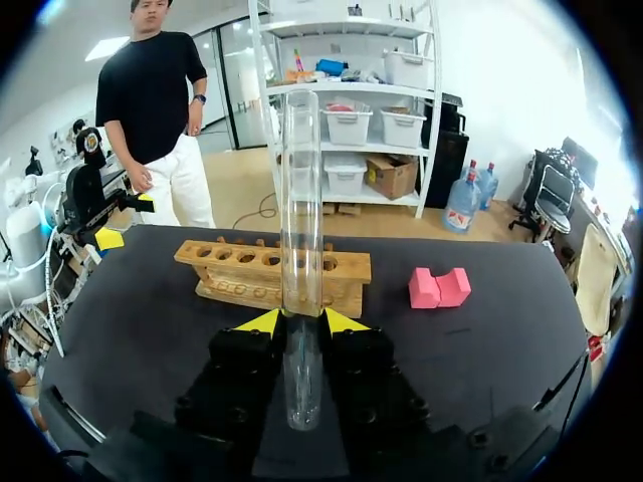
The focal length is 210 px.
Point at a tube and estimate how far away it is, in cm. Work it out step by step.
Pixel: (302, 240)
Opposite edges: (281, 260), (321, 260)
Apparent span = 321 - 281 = 40 px
Real span ~ 2.0 cm
Distance from the camera = focal length * real span / apparent span = 210 * 2.0 / 40 = 10.5 cm
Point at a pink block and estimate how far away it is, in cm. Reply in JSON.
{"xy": [423, 286], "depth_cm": 23.5}
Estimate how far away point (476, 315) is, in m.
0.220
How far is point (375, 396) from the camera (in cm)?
5.0
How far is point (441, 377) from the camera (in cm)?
17.1
